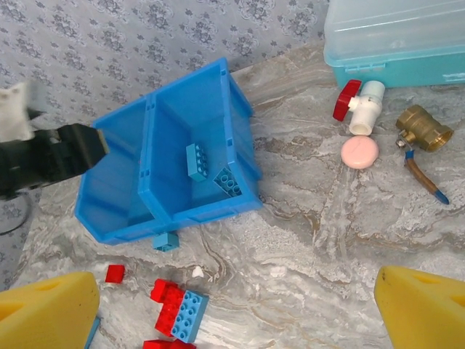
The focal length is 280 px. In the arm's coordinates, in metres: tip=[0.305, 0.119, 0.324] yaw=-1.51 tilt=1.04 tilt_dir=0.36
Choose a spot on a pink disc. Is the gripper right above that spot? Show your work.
Pink disc: pixel (359, 152)
Where the gripper would land: (357, 319)
Error right in the picture ≈ 0.051 m
Error up in the picture ≈ 0.204 m
Picture right, in the arm's axes = (cos(yaw), sin(yaw)) = (cos(-1.51), sin(-1.51)) = (0.061, -0.998)
Picture up, in the arm's axes = (-sin(yaw), cos(yaw)) = (0.998, 0.061)
Move = error right × picture right + error up × picture up = 0.051 × (0.061, -0.998) + 0.204 × (0.998, 0.061) = (0.207, -0.038) m
Goal = tip + move = (0.305, 0.119) + (0.207, -0.038) = (0.512, 0.081) m
Length of the move = √(0.207² + (-0.038)²) = 0.210 m
Lined up (within 0.02 m)? 0.210 ≥ 0.02, so no
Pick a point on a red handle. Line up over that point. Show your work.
Red handle: pixel (351, 89)
Where the gripper would land: (357, 319)
Error right in the picture ≈ 0.064 m (as if seen from straight overhead; perspective puts the point's pixel left of the landing spot)
Error up in the picture ≈ 0.288 m
Picture right, in the arm's axes = (cos(yaw), sin(yaw)) = (cos(-1.51), sin(-1.51)) = (0.061, -0.998)
Picture up, in the arm's axes = (-sin(yaw), cos(yaw)) = (0.998, 0.061)
Move = error right × picture right + error up × picture up = 0.064 × (0.061, -0.998) + 0.288 × (0.998, 0.061) = (0.291, -0.046) m
Goal = tip + move = (0.305, 0.119) + (0.291, -0.046) = (0.596, 0.073) m
Length of the move = √(0.291² + (-0.046)²) = 0.295 m
Lined up to begin with (within 0.02 m)? 0.295 ≥ 0.02, so no
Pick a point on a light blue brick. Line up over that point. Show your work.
Light blue brick: pixel (194, 303)
Where the gripper would land: (357, 319)
Error right in the picture ≈ -0.214 m
Error up in the picture ≈ 0.029 m
Picture right, in the arm's axes = (cos(yaw), sin(yaw)) = (cos(-1.51), sin(-1.51)) = (0.061, -0.998)
Picture up, in the arm's axes = (-sin(yaw), cos(yaw)) = (0.998, 0.061)
Move = error right × picture right + error up × picture up = -0.214 × (0.061, -0.998) + 0.029 × (0.998, 0.061) = (0.016, 0.215) m
Goal = tip + move = (0.305, 0.119) + (0.016, 0.215) = (0.321, 0.334) m
Length of the move = √(0.016² + 0.215²) = 0.216 m
Lined up to begin with (within 0.02 m)? 0.216 ≥ 0.02, so no
